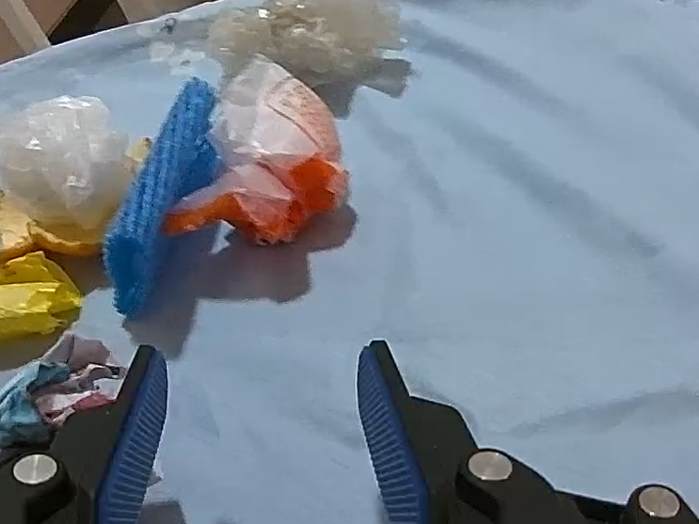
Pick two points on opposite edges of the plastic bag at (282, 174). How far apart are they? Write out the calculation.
True size ≈ 5.1 cm
Opposite edges: (215, 145), (342, 200)
Size in the image = sqrt((342 - 215)^2 + (200 - 145)^2) = 138 px
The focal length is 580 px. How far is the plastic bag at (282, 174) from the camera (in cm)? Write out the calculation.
Distance = focal length * true size / size in the image = 580 * 5.1 / 138 = 21.4 cm
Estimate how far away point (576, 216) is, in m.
0.18
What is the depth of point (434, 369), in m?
0.16
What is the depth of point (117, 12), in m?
1.72
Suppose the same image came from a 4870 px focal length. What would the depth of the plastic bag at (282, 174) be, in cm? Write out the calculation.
Distance = focal length * true size / size in the image = 4870 * 5.1 / 138 = 180.0 cm
